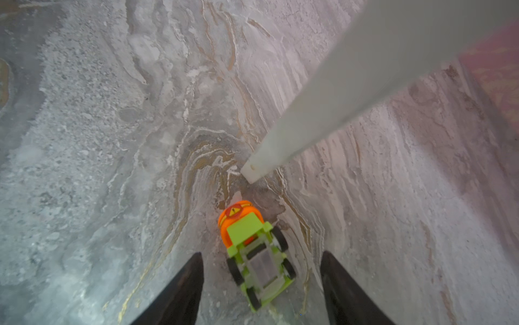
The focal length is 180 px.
Q1. Hey, is the hand aimed at the orange-green truck seen at (254, 253) to within about 0.7 inches?
A. No
B. Yes
A1. B. Yes

